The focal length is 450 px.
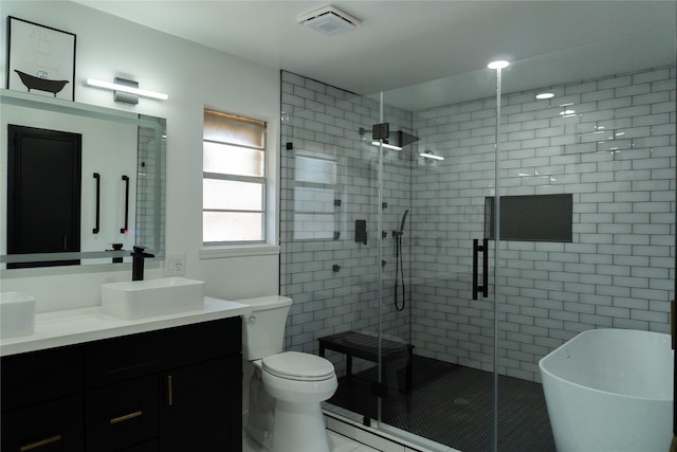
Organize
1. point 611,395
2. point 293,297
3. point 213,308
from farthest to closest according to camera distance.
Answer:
point 293,297, point 213,308, point 611,395

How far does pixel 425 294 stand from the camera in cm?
286

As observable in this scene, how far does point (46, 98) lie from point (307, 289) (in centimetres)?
210

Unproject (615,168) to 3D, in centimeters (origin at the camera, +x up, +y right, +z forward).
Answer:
(29, 140, 227)

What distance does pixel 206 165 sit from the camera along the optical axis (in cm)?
319

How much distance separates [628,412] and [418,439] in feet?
3.93

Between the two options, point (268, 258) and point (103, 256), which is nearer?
point (103, 256)

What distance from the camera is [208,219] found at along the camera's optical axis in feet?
10.5

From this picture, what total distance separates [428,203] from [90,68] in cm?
210

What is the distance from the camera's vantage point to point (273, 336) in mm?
2936

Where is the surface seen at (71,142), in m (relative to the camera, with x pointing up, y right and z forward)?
(0.45, -1.43, 2.40)

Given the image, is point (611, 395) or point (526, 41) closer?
point (611, 395)

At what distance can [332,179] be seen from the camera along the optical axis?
134 inches

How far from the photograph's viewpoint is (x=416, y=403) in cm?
289

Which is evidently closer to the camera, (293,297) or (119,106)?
(119,106)

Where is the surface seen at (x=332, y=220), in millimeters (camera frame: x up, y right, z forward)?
(40, -44, 3424)

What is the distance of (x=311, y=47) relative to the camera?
3051 mm

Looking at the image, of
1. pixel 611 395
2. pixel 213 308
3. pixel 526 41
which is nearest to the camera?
pixel 611 395

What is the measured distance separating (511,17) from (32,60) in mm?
2594

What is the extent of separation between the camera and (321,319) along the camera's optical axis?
347 centimetres

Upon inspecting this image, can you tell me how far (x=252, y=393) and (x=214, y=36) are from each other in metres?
2.38

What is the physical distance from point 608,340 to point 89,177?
300cm

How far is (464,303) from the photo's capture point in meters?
2.68
